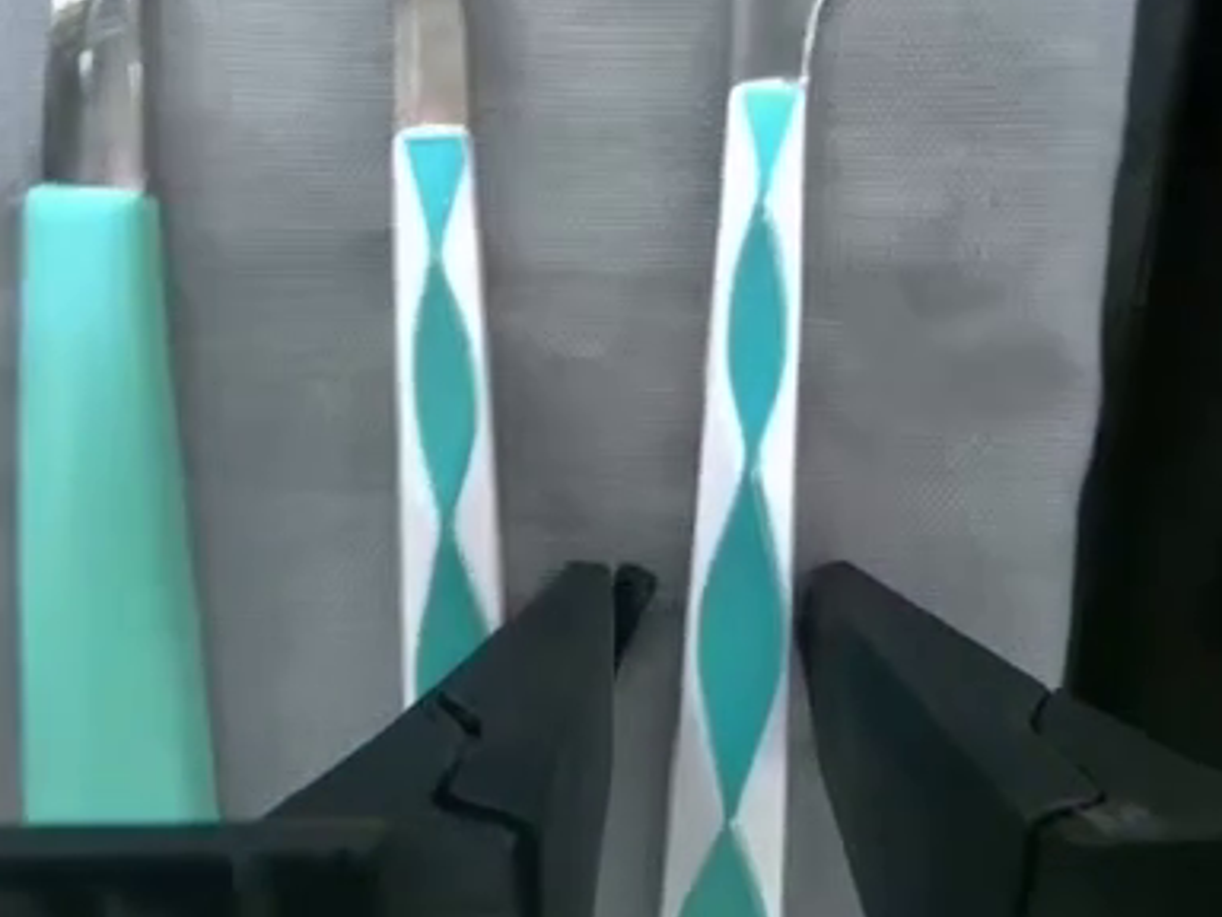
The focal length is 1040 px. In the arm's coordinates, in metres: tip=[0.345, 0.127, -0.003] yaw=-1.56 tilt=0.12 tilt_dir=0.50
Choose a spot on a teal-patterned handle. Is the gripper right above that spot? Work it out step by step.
Teal-patterned handle: at (736, 447)
Where the gripper would land: (733, 624)
Offset right in the picture ≈ 0.000 m
Offset up in the picture ≈ 0.020 m
Picture right, in the arm's axes = (cos(yaw), sin(yaw)) = (cos(-1.56), sin(-1.56)) = (0.011, -1.000)
Picture up, in the arm's axes = (-sin(yaw), cos(yaw)) = (1.000, 0.011)
Move = offset right × picture right + offset up × picture up = 0.000 × (0.011, -1.000) + 0.020 × (1.000, 0.011) = (0.020, 0.000) m
Goal = tip + move = (0.345, 0.127) + (0.020, 0.000) = (0.365, 0.127) m
Length of the move = √(0.020² + 0.000²) = 0.02000 m
Lined up (within 0.02 m)? 0.02000 ≥ 0.02, so no
